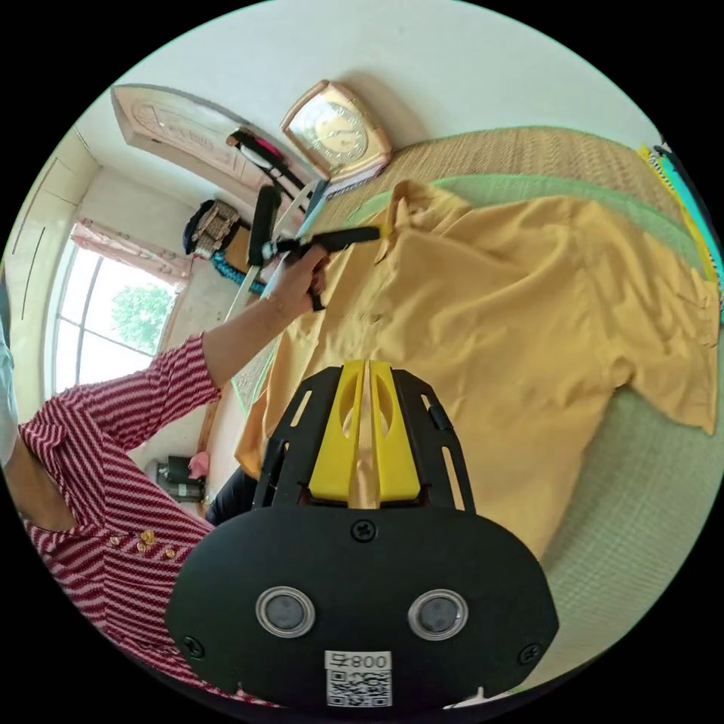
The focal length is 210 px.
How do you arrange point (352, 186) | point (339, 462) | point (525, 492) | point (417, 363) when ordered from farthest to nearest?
point (352, 186) → point (417, 363) → point (525, 492) → point (339, 462)

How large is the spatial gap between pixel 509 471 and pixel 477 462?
0.130 feet

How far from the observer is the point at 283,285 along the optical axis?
280 mm

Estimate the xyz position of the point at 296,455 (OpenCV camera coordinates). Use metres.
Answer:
(-0.024, 0.031, 0.069)

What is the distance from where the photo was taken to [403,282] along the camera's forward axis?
33.4 centimetres

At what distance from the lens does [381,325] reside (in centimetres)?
35.4

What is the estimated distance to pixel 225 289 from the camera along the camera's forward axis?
8.001 ft

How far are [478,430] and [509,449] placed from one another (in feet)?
0.139

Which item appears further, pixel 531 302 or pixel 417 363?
pixel 417 363

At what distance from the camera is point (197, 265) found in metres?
2.056

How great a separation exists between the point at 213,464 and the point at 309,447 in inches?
139.89

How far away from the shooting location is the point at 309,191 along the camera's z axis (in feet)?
2.669

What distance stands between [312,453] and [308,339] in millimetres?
442

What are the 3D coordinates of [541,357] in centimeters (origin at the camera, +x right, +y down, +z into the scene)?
(19.7, -1.2, 18.8)

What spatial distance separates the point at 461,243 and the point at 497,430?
270 millimetres

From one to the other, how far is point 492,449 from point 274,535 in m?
0.238

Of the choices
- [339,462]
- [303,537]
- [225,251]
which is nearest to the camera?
[303,537]

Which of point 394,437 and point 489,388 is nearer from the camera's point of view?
point 394,437

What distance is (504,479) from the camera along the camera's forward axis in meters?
0.188

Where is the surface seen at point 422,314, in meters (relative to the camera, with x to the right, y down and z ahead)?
(0.086, -0.081, 0.305)

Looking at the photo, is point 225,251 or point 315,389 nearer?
point 315,389

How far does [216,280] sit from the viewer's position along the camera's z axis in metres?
2.311

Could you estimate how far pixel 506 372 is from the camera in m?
0.211
